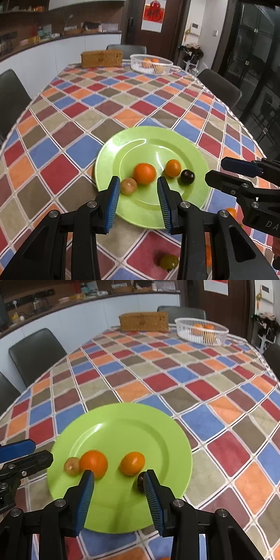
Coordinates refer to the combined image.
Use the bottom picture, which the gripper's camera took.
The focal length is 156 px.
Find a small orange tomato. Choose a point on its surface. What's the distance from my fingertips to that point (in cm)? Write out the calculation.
Where the fingertips would meet: at (120, 474), depth ≈ 12.9 cm
Small orange tomato: at (133, 463), depth ≈ 19.8 cm
Ahead = object depth - fingertip depth = 19.8 - 12.9 = 6.9 cm
Right of the fingertips ≈ 1.7 cm
Down from the fingertips ≈ 0.5 cm
Distance = √(ahead² + right² + down²) = √(6.9² + 1.7² + 0.5²) = 7.1 cm
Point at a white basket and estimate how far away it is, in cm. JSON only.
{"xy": [202, 331], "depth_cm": 45.8}
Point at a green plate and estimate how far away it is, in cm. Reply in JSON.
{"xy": [124, 416], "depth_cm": 27.6}
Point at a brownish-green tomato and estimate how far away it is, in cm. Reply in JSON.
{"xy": [72, 465], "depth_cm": 21.0}
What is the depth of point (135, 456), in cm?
20.1
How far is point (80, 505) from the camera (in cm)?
7.7
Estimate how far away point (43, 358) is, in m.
0.860
